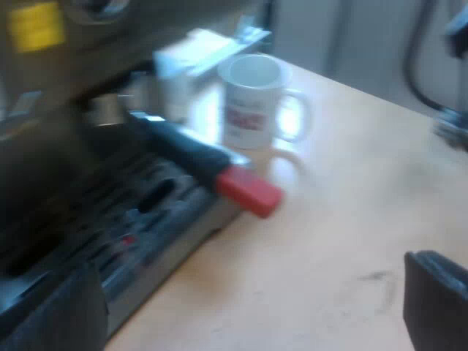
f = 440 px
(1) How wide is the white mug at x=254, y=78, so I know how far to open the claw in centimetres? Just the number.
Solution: 10.1
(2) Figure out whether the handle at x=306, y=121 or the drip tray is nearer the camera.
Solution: drip tray
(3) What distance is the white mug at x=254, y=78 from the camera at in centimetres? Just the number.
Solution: 58.9
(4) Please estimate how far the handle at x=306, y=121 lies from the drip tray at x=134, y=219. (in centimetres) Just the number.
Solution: 25.7
